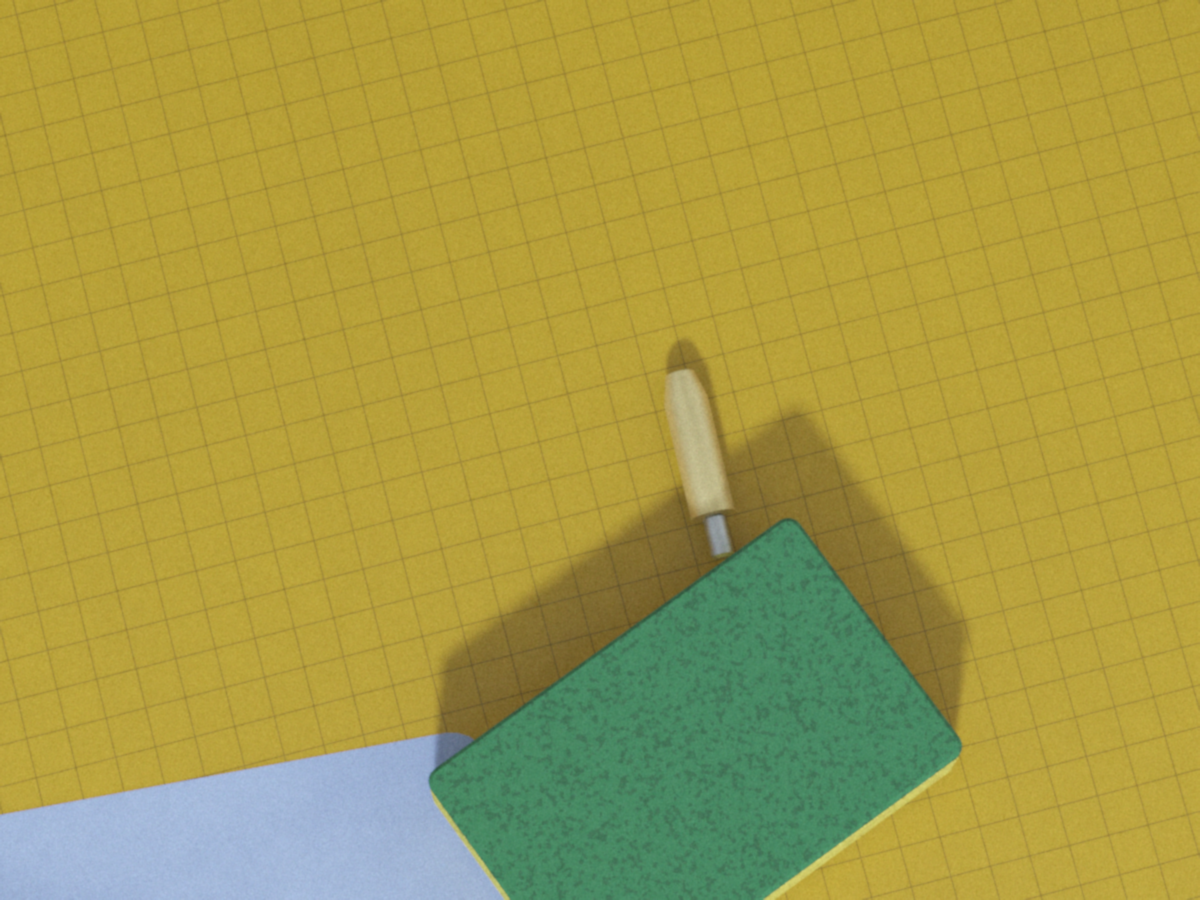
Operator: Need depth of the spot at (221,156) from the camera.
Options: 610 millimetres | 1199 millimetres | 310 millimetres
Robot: 1199 millimetres
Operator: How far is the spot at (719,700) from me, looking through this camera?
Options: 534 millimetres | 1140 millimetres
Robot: 1140 millimetres
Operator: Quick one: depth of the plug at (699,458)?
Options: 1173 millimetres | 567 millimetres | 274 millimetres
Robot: 1173 millimetres
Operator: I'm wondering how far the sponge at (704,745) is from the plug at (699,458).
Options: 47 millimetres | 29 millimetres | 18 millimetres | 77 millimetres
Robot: 77 millimetres
